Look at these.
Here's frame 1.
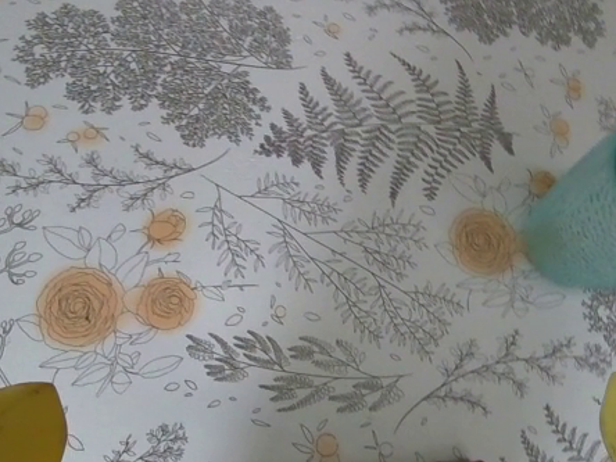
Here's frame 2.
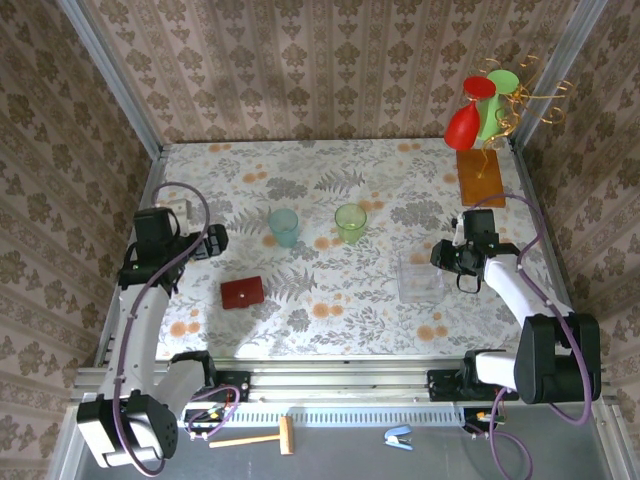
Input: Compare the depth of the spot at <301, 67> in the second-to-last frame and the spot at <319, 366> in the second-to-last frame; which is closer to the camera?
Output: I'd say the spot at <319, 366> in the second-to-last frame.
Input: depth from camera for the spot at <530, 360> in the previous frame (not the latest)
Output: Roughly 29.0 cm from the viewpoint.
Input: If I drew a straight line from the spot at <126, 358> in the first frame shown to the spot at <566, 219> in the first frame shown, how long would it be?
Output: Around 22.1 cm, point to point.
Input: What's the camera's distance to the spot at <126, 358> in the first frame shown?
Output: Around 26.4 cm.
